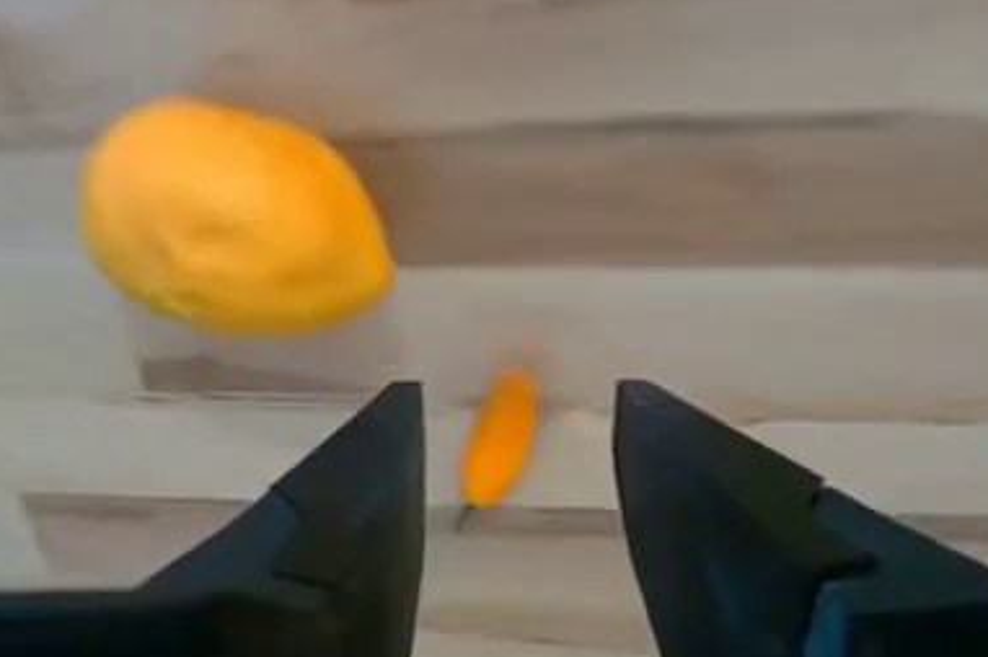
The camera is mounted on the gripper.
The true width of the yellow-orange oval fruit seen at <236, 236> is 70 mm.
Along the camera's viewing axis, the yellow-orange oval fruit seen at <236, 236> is 190 mm out.
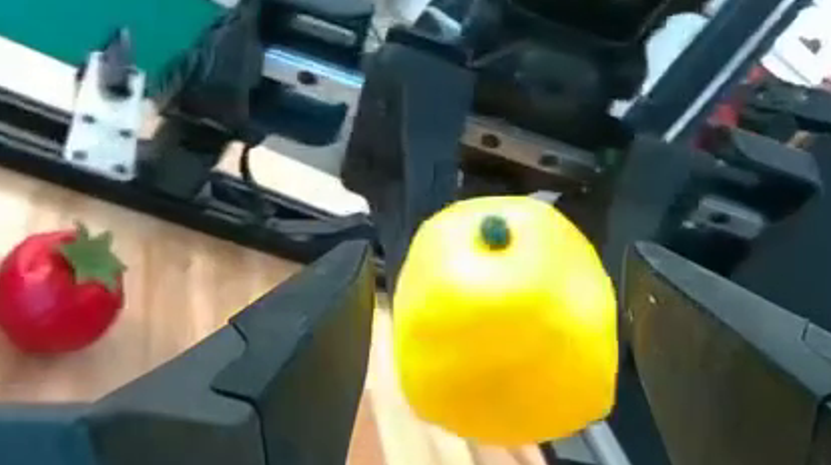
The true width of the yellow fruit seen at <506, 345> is 44 mm.
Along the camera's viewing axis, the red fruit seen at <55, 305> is 348 mm out.
